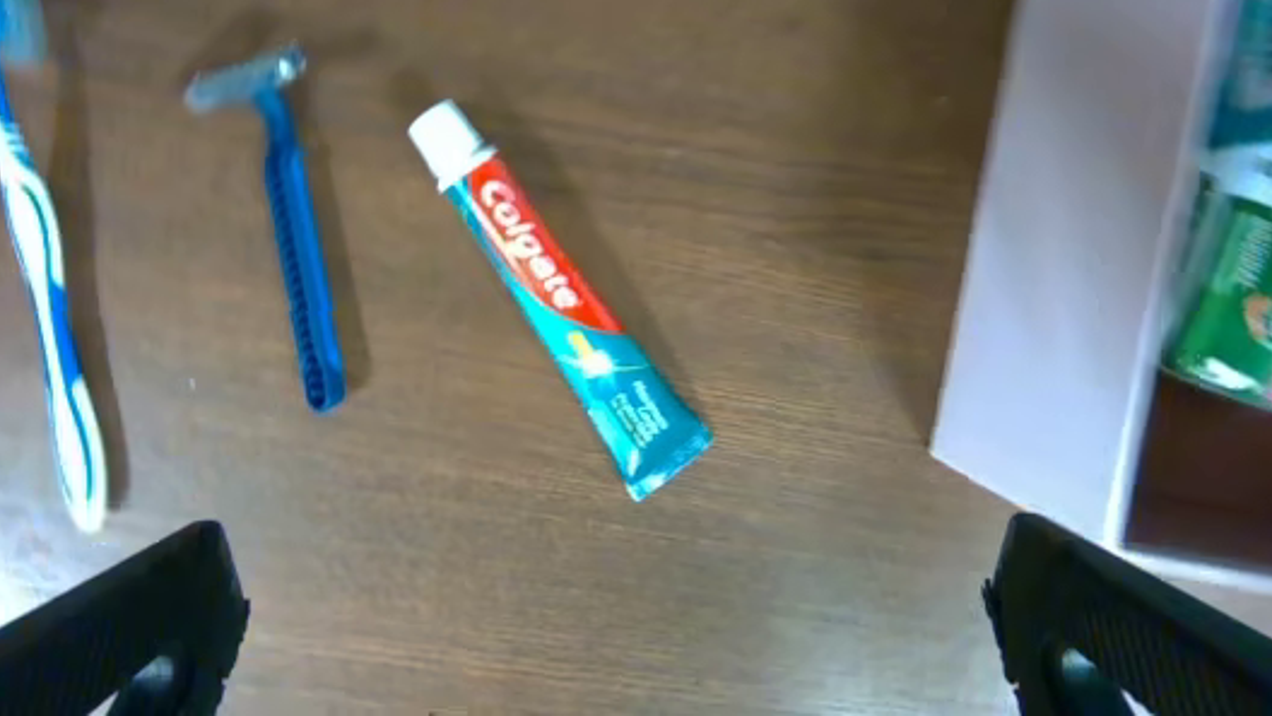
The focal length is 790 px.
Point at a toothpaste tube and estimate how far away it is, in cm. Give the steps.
Position in the image: (656, 437)
Edges: (434, 109), (676, 472)
Span in the image = sqrt((676 - 434)^2 + (472 - 109)^2) = 436 px
Actual span: about 14.2 cm
Depth = focal length * actual span / span in the image = 790 * 14.2 / 436 = 25.7 cm
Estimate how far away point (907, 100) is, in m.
0.274
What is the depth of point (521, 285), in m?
0.249
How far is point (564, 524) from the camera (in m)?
0.273
